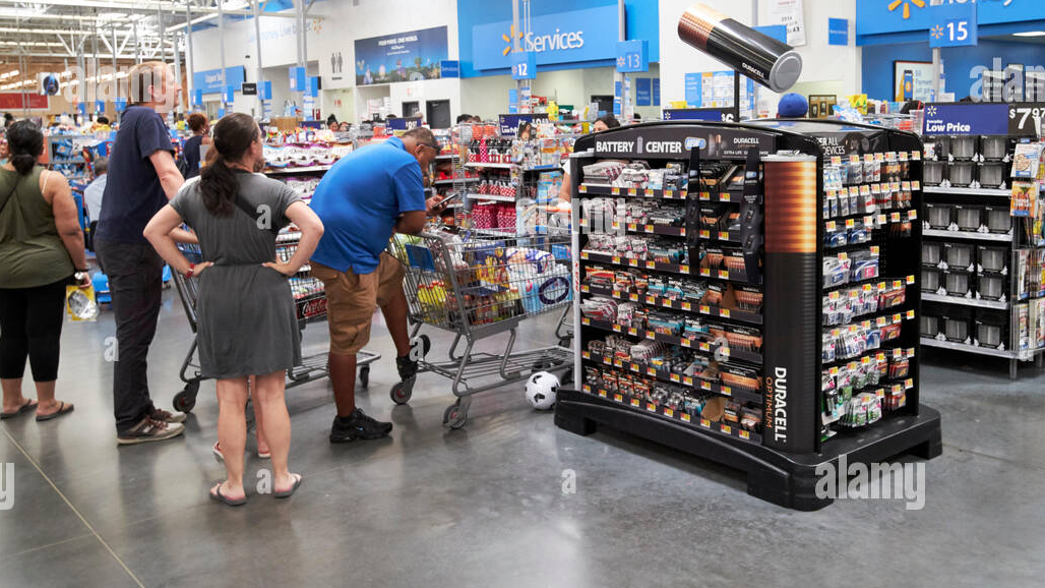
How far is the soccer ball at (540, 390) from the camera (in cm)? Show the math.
Edge pixels: (542, 371), (542, 411)
Real size ~ 23.8 cm
Apparent size = 411 - 371 = 40 px
Focal length ~ 950 px
Distance = focal length * real size / apparent size = 950 * 23.8 / 40 = 565.2 cm
